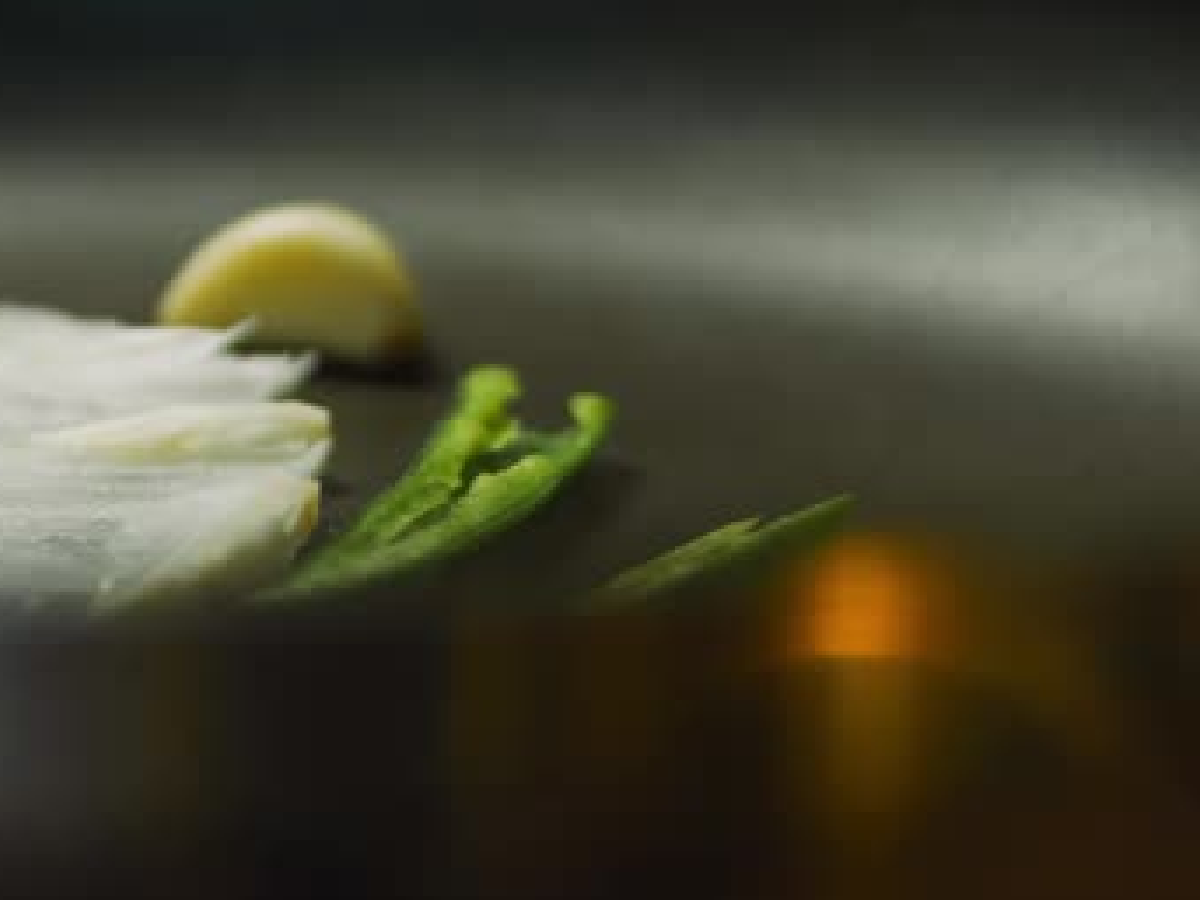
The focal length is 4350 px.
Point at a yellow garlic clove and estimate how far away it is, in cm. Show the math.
Pixel: (302, 285)
Endpoints: (183, 267), (418, 302)
Apparent size = sqrt((418 - 183)**2 + (302 - 267)**2) = 238 px
True size ~ 2.5 cm
Distance from the camera = focal length * true size / apparent size = 4350 * 2.5 / 238 = 45.7 cm
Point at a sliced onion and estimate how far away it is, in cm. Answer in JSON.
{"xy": [50, 376], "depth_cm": 45.7}
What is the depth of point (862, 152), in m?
0.501
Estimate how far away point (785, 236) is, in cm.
49.5
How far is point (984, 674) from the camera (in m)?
0.295
